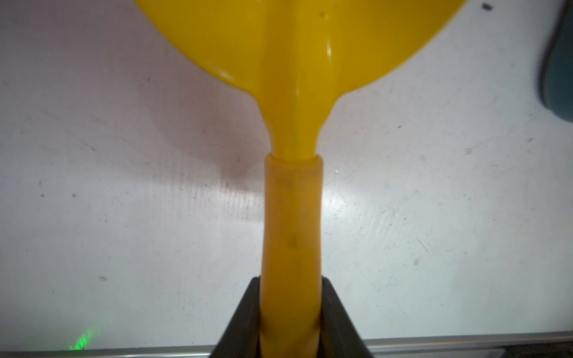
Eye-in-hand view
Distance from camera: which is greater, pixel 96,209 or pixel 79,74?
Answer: Pixel 96,209.
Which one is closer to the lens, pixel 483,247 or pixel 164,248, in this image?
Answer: Pixel 164,248.
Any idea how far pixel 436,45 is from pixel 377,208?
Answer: 108 millimetres.
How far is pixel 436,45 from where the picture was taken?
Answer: 123 millimetres.
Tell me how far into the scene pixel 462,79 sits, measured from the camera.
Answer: 133 millimetres.
